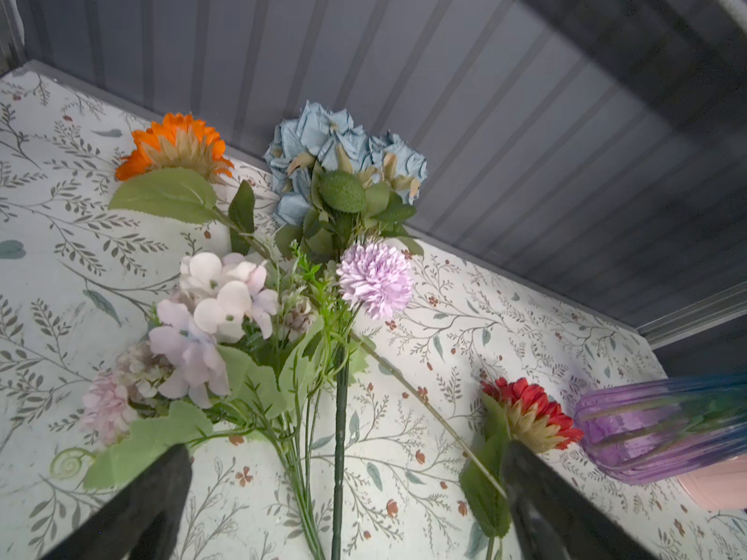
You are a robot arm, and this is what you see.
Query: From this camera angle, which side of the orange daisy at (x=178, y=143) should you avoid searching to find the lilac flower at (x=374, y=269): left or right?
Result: Left
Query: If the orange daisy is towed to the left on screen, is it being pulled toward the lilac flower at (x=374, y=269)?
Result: No
